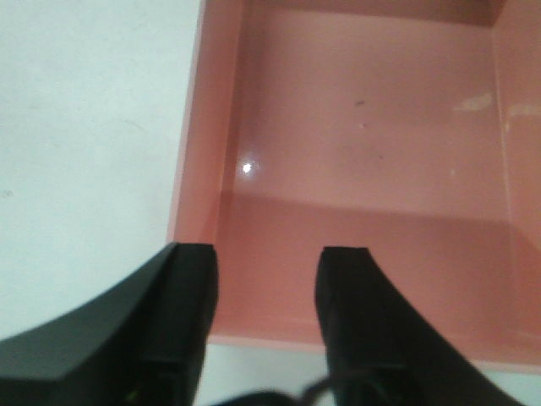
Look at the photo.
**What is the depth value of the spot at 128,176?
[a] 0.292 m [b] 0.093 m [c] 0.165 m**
a

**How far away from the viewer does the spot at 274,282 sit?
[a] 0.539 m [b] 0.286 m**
b

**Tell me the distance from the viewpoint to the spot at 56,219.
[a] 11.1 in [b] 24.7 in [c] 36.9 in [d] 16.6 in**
a

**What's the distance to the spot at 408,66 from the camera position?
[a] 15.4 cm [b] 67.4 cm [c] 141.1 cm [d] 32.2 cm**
d

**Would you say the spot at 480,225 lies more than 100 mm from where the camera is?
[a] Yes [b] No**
a

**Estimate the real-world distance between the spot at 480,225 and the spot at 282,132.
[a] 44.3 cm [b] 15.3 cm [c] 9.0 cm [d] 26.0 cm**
b

